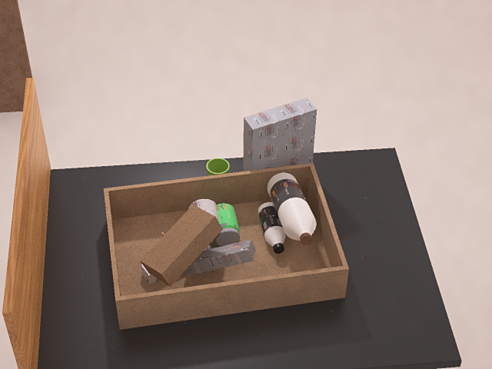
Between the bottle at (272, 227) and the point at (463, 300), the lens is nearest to the bottle at (272, 227).
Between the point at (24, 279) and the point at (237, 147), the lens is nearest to the point at (24, 279).
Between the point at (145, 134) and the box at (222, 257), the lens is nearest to the box at (222, 257).
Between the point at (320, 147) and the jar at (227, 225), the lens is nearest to the jar at (227, 225).
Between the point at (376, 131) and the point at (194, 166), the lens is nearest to the point at (194, 166).
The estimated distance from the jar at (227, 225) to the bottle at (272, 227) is 0.4 feet.
